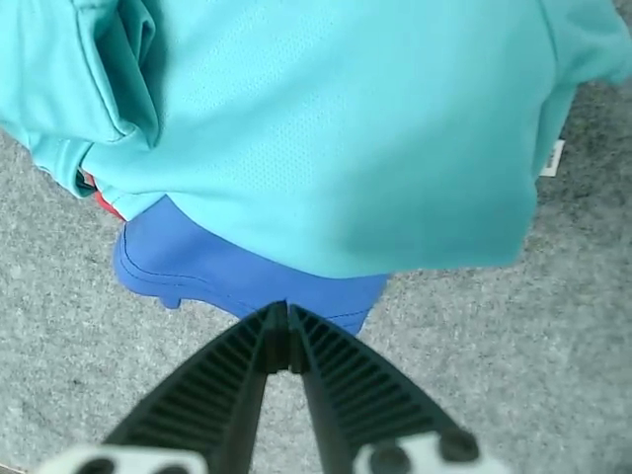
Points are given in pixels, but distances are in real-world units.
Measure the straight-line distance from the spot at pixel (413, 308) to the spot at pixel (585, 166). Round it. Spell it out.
eleven centimetres
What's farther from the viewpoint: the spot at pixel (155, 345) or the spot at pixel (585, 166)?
the spot at pixel (155, 345)
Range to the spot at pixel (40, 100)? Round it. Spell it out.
sixteen centimetres
